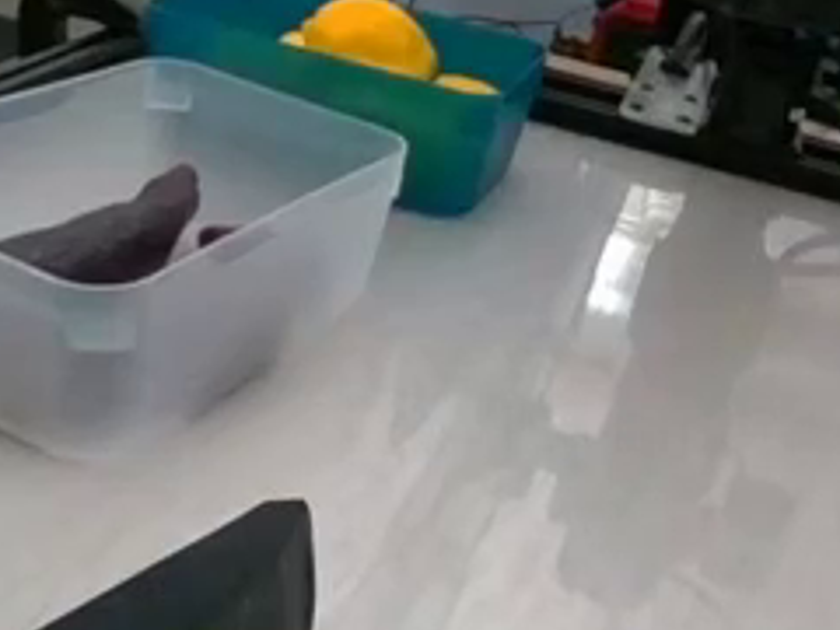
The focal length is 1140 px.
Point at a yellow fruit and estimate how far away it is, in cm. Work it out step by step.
Position in the image: (365, 29)
Edges: (315, 15), (433, 47)
Apparent size = sqrt((433 - 315)^2 + (47 - 15)^2) = 122 px
True size ≈ 6.0 cm
Depth = focal length * true size / apparent size = 1140 * 6.0 / 122 = 56.1 cm
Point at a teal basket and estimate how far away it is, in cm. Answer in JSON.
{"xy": [215, 26], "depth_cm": 53.7}
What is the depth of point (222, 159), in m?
0.494
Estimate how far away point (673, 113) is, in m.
0.735
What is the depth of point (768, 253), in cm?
60.2
